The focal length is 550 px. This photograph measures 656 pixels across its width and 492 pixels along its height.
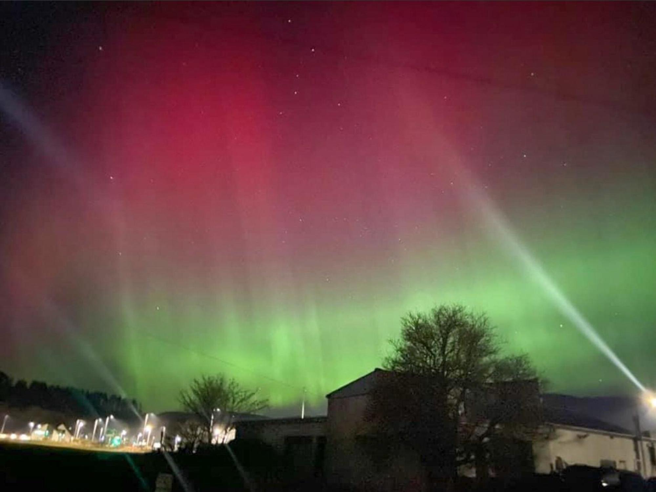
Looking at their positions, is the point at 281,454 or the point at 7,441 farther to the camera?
the point at 7,441

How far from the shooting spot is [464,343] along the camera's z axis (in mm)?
30734

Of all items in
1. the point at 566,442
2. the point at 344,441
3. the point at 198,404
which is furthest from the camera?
the point at 198,404

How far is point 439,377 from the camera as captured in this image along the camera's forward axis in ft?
98.2

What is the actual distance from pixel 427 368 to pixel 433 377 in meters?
0.67

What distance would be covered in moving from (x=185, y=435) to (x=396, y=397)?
90.1 ft

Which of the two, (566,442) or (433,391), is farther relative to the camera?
(566,442)

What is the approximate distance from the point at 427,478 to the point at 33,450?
86.0 ft

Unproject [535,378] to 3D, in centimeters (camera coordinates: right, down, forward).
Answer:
(1160, 741, 3055)

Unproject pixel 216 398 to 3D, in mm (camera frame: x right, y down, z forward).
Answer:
(-11844, 16218, 58375)

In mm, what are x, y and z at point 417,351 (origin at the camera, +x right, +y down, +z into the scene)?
(5070, 6023, 31156)

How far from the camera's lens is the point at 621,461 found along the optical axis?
5153 cm

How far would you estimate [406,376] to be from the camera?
29.9m

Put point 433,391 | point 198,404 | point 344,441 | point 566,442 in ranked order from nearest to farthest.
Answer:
point 433,391
point 344,441
point 566,442
point 198,404

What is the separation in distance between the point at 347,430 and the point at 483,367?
1185 centimetres

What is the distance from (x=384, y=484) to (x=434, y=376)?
8.00m

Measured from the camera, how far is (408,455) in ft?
103

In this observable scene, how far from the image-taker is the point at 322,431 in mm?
40156

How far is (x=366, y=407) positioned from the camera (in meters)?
33.5

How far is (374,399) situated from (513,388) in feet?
25.0

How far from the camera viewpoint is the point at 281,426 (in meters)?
43.4

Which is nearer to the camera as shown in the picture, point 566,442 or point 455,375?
point 455,375

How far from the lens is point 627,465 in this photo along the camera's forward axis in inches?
2047
